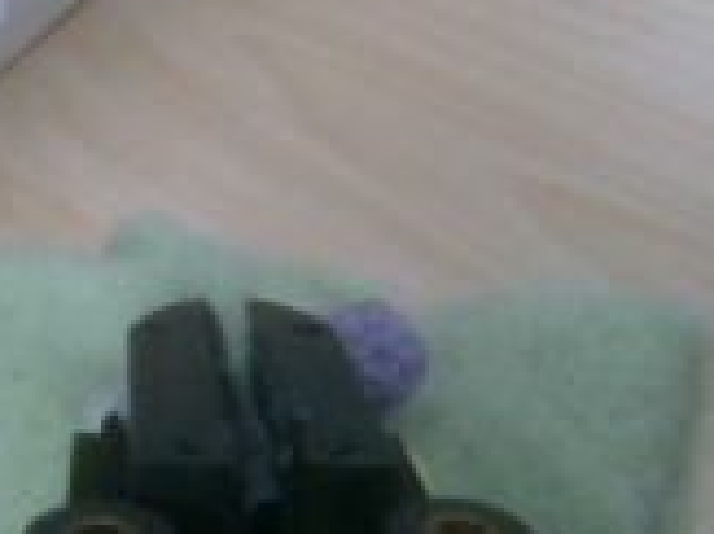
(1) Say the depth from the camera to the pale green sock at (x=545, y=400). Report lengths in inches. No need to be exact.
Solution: ~7 in
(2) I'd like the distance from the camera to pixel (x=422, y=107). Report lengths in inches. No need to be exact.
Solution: ~10 in
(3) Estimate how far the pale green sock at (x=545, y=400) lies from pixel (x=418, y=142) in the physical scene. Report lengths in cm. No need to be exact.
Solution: ~8 cm
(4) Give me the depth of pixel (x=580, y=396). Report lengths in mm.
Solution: ~189 mm
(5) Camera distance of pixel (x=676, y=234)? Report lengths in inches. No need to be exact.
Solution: ~9 in
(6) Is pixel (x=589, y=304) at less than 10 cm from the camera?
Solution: no
